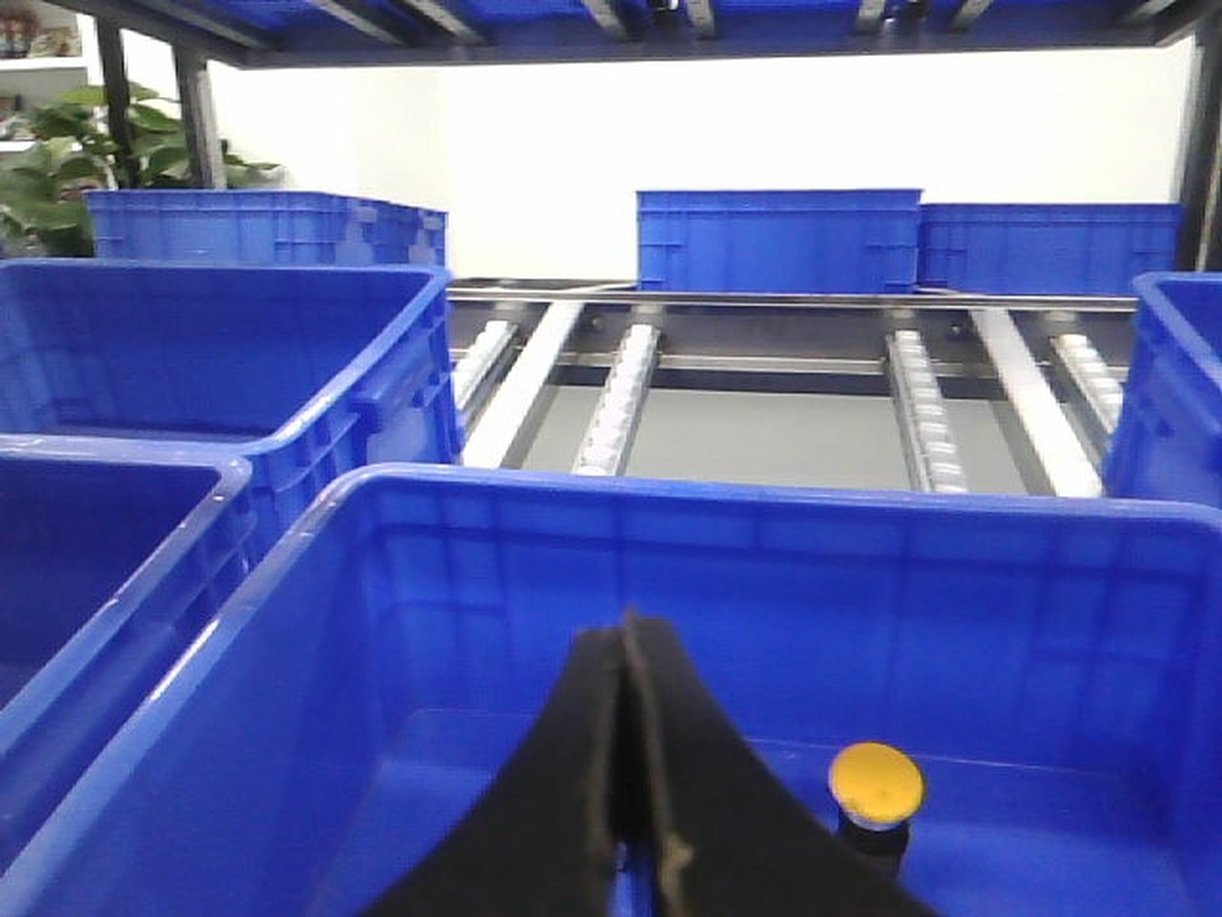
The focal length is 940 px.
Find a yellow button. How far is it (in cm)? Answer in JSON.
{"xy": [875, 782], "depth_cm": 40.7}
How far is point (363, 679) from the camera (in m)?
0.497
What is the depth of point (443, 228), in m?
2.099
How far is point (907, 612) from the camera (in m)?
0.467
